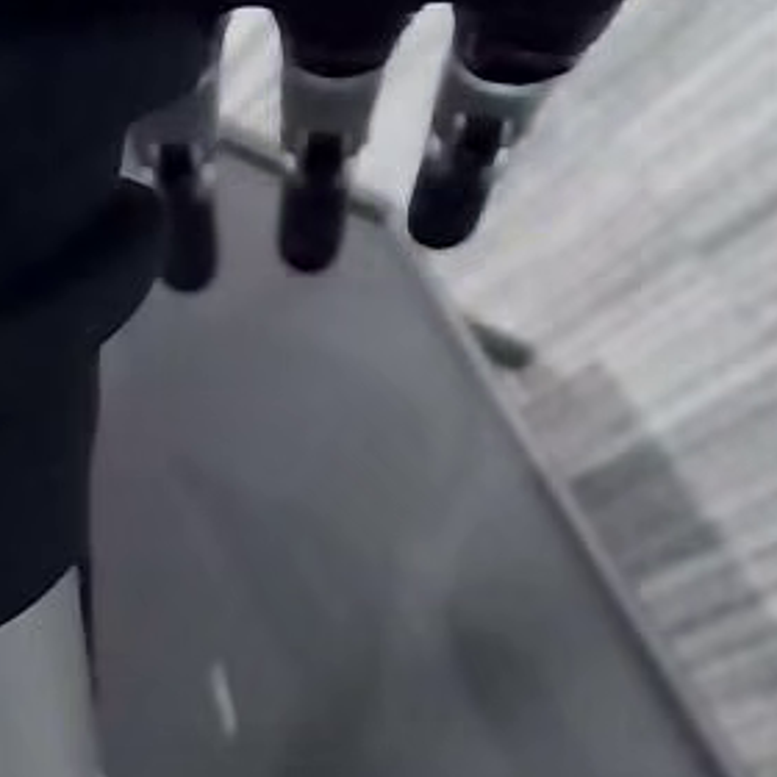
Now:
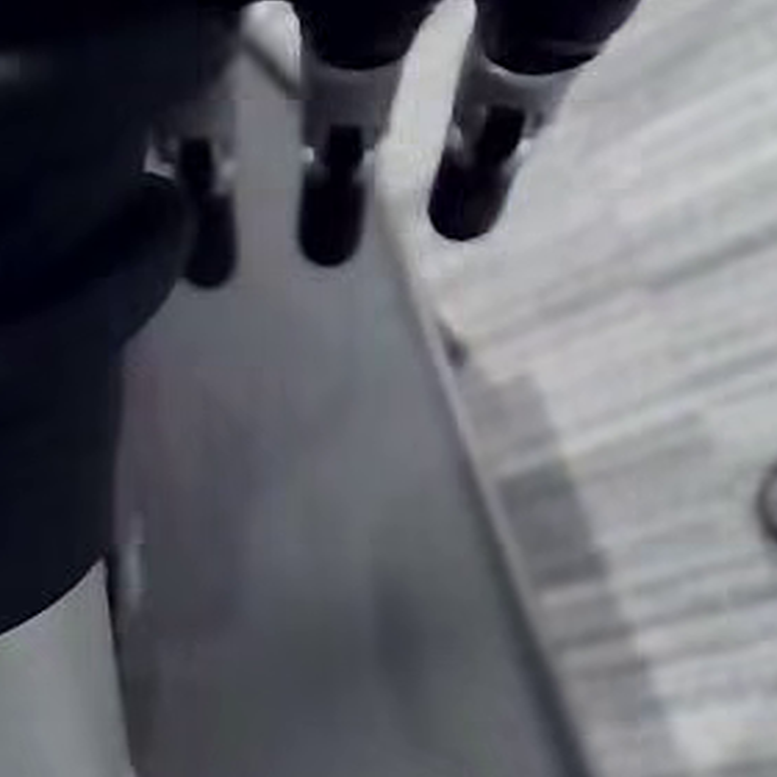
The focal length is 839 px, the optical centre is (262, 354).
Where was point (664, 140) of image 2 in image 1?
[686, 104]
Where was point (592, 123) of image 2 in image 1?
[606, 105]
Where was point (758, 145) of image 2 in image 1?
out of view
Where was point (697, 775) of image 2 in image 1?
out of view
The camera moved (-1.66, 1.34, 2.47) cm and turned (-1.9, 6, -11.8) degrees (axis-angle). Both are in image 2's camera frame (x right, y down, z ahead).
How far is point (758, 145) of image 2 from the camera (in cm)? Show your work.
Match in image 1: out of view, so can't triangulate
Estimated depth ≈ 56.3 cm
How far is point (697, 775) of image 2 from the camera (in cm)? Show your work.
Match in image 1: out of view, so can't triangulate
Estimated depth ≈ 52.2 cm
